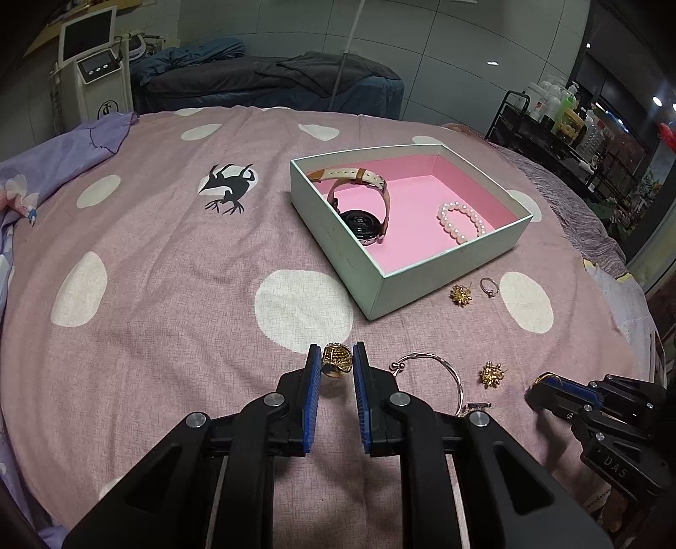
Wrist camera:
Question: How much is the distance from the surface at [315, 133] to the surface at [209, 364]?
(a) 14in (b) 7in
Answer: a

Question: Looking at this photo, would you say the surface at [209, 281] is nearer to the camera than the surface at [363, 404]?
(a) No (b) Yes
Answer: a

Question: the depth at the surface at [209, 364]?
(a) 4in (b) 5in (c) 2in (d) 8in
Answer: b

Question: Which of the surface at [315, 133] and the surface at [494, 463] is the camera farther from?
(a) the surface at [315, 133] (b) the surface at [494, 463]
Answer: a

Question: What's the distance from my viewpoint to the surface at [378, 353]?
(a) 9in (b) 6in (c) 4in
Answer: b

Question: From the camera, how far is the surface at [276, 341]? Round it.
Answer: 6in

Question: Kindly provide the distance between the surface at [276, 341] and the surface at [209, 281].
(a) 2in (b) 3in (c) 4in (d) 7in
Answer: b

